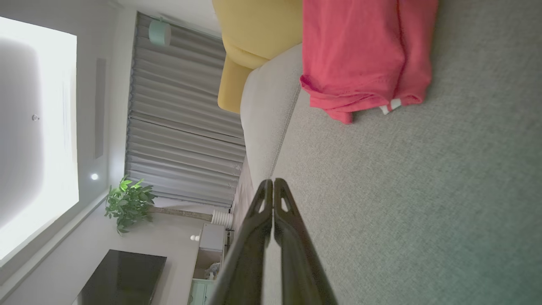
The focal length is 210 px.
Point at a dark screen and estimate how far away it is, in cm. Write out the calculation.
Pixel: (122, 277)
Edge pixels: (90, 276), (157, 285)
Size in pixels = sqrt((157 - 90)^2 + (285 - 276)^2) = 68 px
True size ≈ 72.9 cm
Depth = focal length * true size / size in pixels = 210 * 72.9 / 68 = 225.1 cm
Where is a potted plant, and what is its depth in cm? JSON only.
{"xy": [129, 203], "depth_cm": 305.7}
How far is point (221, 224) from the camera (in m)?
3.356
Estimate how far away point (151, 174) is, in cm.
389.7
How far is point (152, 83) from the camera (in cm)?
332.8
